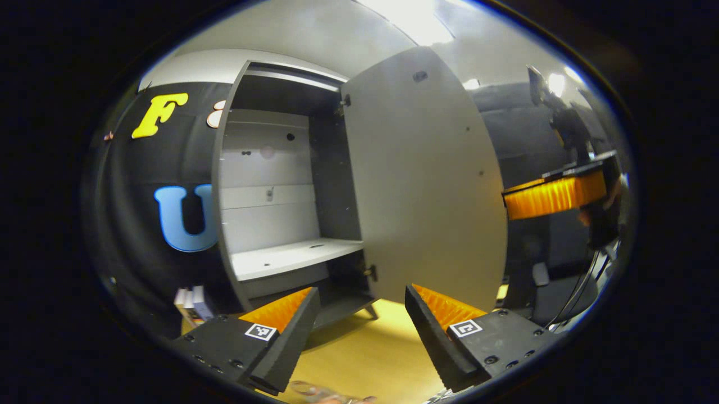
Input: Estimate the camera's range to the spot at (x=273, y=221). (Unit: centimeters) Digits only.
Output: 59.2
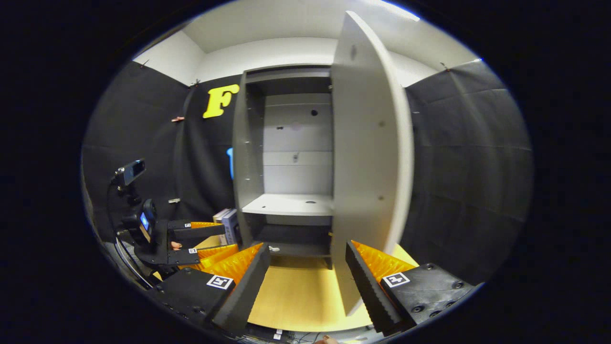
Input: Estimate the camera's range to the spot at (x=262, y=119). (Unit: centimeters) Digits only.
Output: 69.7
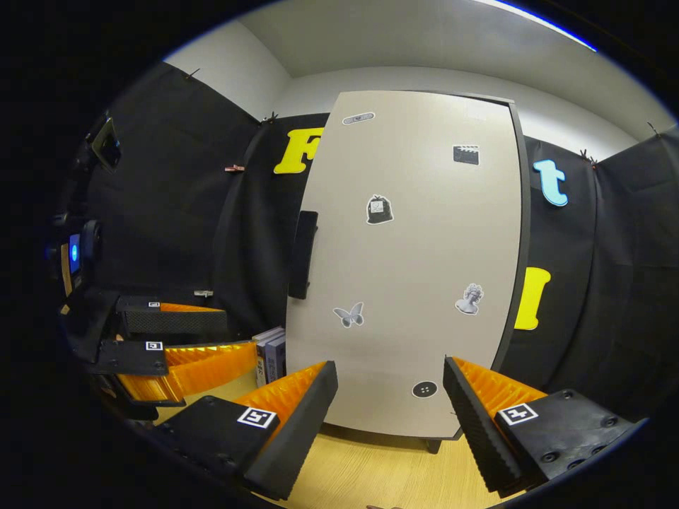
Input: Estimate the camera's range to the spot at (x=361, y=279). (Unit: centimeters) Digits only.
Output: 30.4
